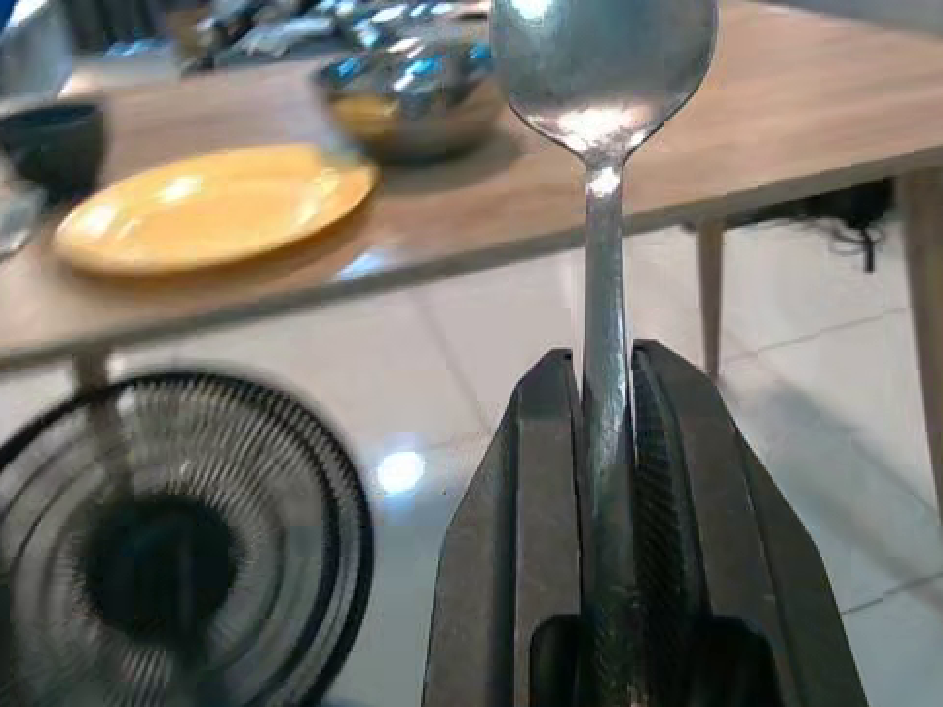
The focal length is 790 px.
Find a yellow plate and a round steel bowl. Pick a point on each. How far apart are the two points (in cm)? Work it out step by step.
Yellow plate: pixel (164, 219), depth ≈ 52.6 cm
Round steel bowl: pixel (451, 106), depth ≈ 56.0 cm
Offset across the image ≈ 20.6 cm
Depth offset = 56.0 − 52.6 = 3.4 cm
Total distance = √(offset across the image² + depth offset²) = √(20.6² + 3.4²) = 20.9 cm
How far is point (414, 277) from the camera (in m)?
0.45
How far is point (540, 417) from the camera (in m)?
0.09
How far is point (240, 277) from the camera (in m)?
0.45
